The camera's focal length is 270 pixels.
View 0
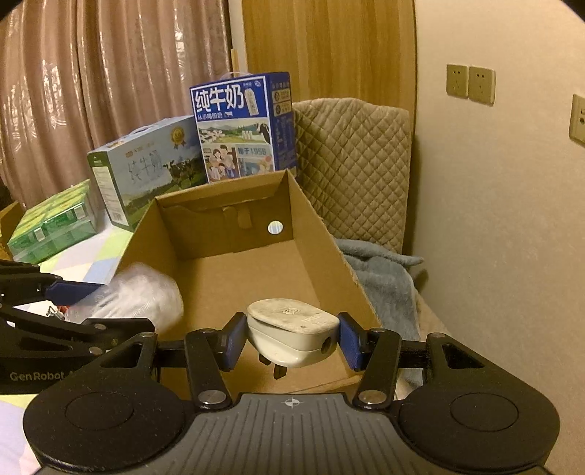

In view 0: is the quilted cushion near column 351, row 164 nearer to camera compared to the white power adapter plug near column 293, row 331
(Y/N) N
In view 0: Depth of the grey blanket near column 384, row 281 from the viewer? 678 millimeters
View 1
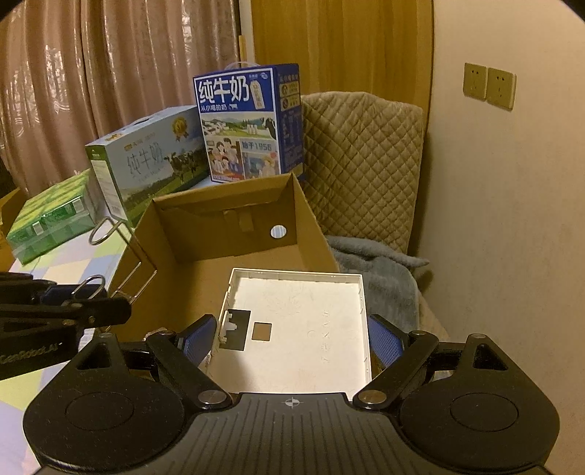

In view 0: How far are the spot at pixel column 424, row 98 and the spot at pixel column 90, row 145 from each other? 1655 millimeters
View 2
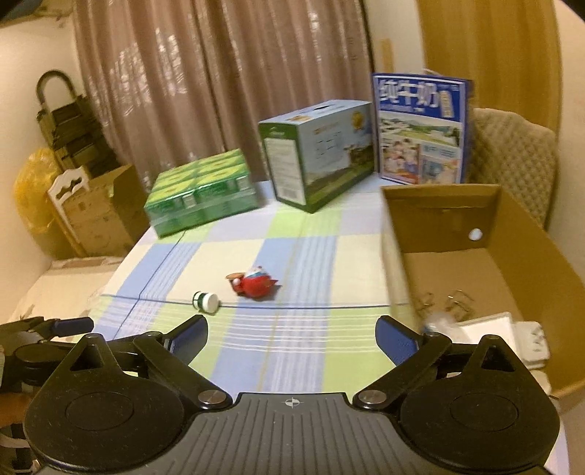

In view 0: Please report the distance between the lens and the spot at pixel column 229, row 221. 422 millimeters
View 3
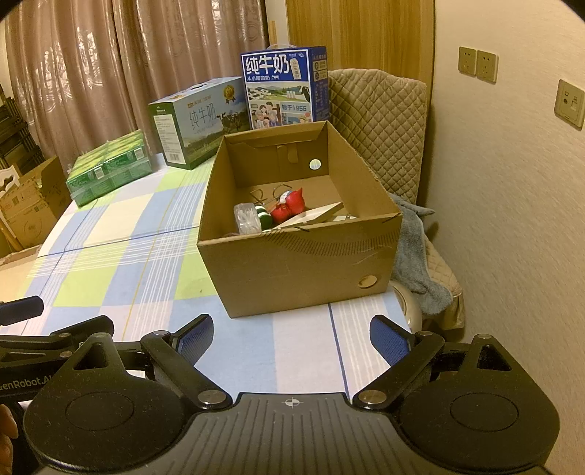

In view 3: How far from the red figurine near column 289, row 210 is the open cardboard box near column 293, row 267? 189 millimeters
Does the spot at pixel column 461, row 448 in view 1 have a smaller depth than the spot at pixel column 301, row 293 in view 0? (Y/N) Y
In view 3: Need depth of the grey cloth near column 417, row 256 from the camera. 764 millimeters
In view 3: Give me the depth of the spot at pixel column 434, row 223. 987 millimeters
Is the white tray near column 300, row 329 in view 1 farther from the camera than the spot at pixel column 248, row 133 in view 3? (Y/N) N
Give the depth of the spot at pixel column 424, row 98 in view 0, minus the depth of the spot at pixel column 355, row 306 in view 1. 505 millimeters
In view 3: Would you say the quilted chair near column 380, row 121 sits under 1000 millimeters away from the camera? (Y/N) Y
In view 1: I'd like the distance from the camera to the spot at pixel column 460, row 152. 598 millimeters
